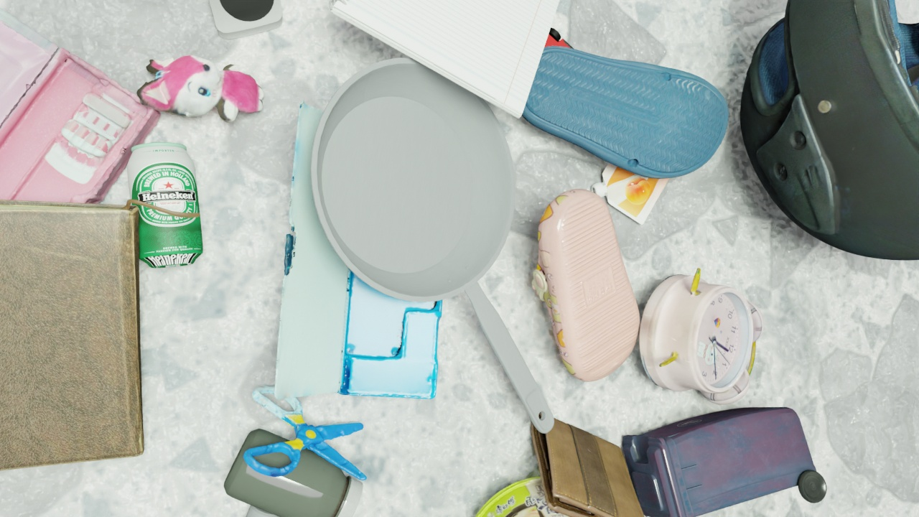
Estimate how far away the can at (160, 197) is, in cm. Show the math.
Edges: (157, 142), (171, 266)
Real size parallel to the image plane ~ 10.5 cm
Size in the image = sqrt((171 - 157)**2 + (266 - 142)**2) = 125 px
Focal length ~ 660 px
Depth = focal length * real size / size in the image = 660 * 10.5 / 125 = 55.4 cm
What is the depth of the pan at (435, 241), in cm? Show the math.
Edges: (381, 62), (547, 431)
Real size parallel to the image plane ~ 35.3 cm
Size in the image = sqrt((547 - 381)**2 + (431 - 62)**2) = 405 px
Depth = focal length * real size / size in the image = 660 * 35.3 / 405 = 57.5 cm
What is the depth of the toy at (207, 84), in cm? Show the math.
Edges: (144, 84), (261, 107)
Real size parallel to the image plane ~ 10.3 cm
Size in the image = sqrt((261 - 144)**2 + (107 - 84)**2) = 119 px
Depth = focal length * real size / size in the image = 660 * 10.3 / 119 = 57.1 cm
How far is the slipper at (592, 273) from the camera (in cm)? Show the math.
Edges: (555, 197), (609, 374)
Real size parallel to the image plane ~ 17.5 cm
Size in the image = sqrt((609 - 555)**2 + (374 - 197)**2) = 185 px
Depth = focal length * real size / size in the image = 660 * 17.5 / 185 = 62.4 cm
